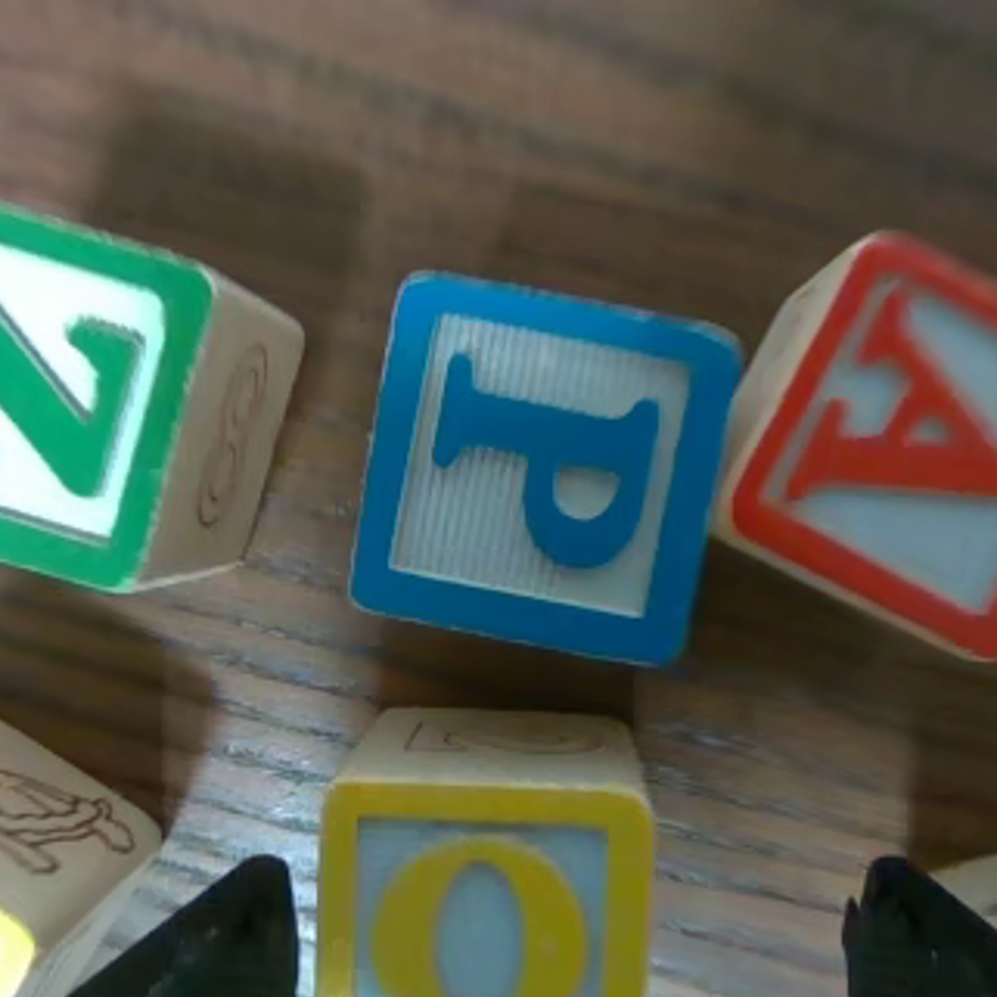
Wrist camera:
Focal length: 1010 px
<question>Report the depth value at the yellow cube near [486, 858].</question>
<answer>~9.1 centimetres</answer>
<question>In the image from the wrist camera, what shift lines the gripper up on the yellow cube near [486, 858]?</question>
<answer>0.6 centimetres to the left / 0.8 centimetres up</answer>
